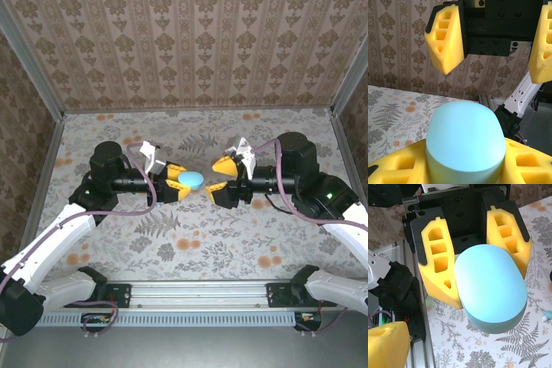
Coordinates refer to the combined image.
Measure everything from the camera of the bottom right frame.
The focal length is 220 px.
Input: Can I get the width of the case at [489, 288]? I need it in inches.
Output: Roughly 1.5 in.
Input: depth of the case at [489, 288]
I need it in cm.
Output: Somewhere near 12.5 cm.
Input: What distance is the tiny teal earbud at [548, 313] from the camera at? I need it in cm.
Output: Estimated at 46.5 cm.
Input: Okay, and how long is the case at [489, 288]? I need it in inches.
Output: Approximately 2.3 in.
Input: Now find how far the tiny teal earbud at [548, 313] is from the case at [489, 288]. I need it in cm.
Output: I'd say 38.6 cm.
